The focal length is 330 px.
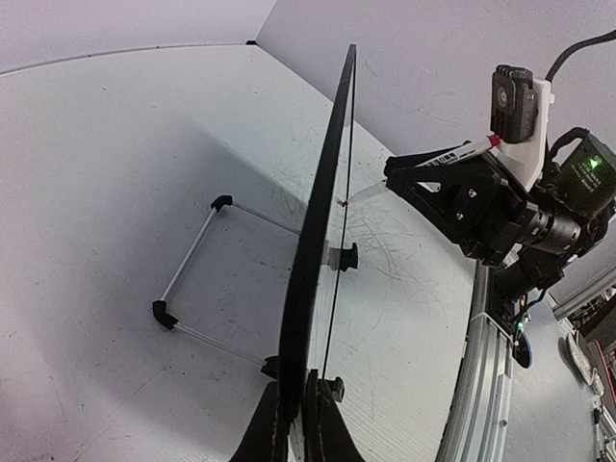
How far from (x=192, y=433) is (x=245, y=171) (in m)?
0.299

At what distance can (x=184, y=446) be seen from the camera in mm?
185

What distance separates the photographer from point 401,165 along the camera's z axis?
0.228m

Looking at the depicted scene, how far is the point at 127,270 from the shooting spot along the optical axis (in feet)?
0.811

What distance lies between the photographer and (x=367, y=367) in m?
0.304

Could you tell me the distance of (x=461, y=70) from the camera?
0.561 metres

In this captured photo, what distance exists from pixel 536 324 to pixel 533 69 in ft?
1.729

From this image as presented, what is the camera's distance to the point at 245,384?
239mm

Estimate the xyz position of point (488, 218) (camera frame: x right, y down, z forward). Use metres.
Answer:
(0.139, -0.004, 0.214)

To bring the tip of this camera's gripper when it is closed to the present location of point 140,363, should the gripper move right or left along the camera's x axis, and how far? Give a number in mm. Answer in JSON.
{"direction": "left", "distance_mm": 118}

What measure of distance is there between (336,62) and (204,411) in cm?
71.7

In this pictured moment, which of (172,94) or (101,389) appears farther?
(172,94)

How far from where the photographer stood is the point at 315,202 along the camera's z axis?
81 mm

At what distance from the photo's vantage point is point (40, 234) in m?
0.220

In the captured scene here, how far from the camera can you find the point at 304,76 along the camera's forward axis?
74.1 centimetres

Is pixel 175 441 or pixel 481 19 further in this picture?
pixel 481 19

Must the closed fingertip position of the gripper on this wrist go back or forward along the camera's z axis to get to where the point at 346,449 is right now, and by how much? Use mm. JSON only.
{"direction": "back", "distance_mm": 36}

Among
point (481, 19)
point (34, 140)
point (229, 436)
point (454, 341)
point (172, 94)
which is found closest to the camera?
point (229, 436)

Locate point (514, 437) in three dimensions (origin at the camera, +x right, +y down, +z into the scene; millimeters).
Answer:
(302, 299, 325)

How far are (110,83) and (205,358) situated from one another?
386 mm

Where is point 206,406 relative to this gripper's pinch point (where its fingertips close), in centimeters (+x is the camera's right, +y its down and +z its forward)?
(-7.0, 8.4, 11.9)

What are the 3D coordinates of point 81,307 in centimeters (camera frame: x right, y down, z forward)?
(-16.8, 6.3, 20.8)

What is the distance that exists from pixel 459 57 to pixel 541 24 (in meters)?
0.195

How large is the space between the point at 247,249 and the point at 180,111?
232 millimetres

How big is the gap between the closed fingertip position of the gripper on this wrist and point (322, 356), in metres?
0.208

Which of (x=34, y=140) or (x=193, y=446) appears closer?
(x=193, y=446)

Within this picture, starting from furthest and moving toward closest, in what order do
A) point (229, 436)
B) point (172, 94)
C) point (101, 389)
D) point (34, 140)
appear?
point (172, 94)
point (34, 140)
point (229, 436)
point (101, 389)
